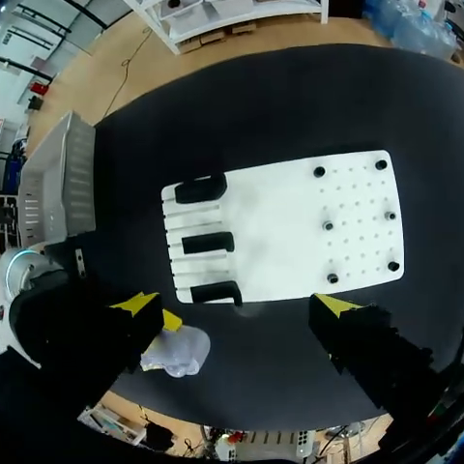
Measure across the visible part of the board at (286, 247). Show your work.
True size ≈ 15.7 cm
Edge pixels: (273, 163), (295, 298)
Size in pixels = sqrt((295 - 273)^2 + (298 - 163)^2) = 137 px
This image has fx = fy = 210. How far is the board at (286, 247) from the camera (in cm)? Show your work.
Distance = focal length * true size / size in pixels = 210 * 15.7 / 137 = 24.1 cm
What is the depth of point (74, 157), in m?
0.25
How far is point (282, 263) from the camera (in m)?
0.23
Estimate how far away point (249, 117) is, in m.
0.23
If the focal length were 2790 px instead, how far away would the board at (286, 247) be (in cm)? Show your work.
Distance = focal length * true size / size in pixels = 2790 * 15.7 / 137 = 319.7 cm
